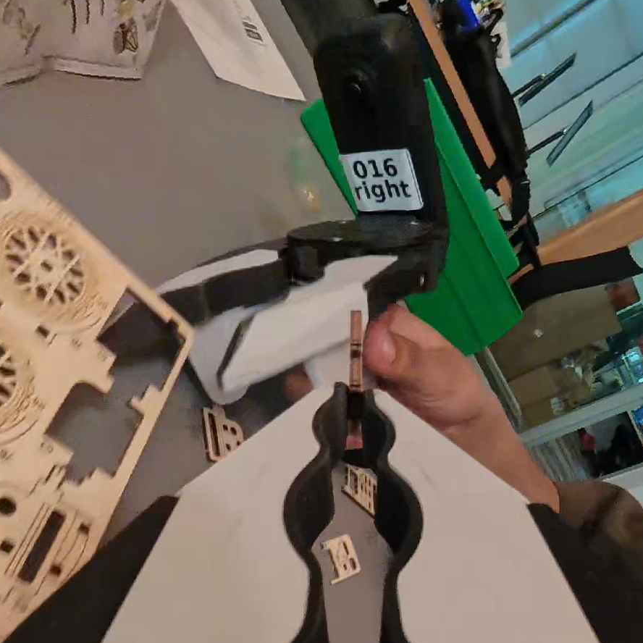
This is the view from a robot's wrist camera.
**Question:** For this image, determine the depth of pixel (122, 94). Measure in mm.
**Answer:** Approximately 353 millimeters.

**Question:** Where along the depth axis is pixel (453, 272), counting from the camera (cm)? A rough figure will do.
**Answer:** Approximately 60 centimeters.

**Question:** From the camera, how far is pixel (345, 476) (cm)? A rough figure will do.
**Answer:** Approximately 34 centimeters.

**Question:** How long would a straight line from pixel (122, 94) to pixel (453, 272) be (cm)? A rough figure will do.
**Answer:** Approximately 35 centimeters.

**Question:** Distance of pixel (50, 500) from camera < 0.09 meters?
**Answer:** No.

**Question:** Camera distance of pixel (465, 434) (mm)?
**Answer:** Approximately 347 millimeters.

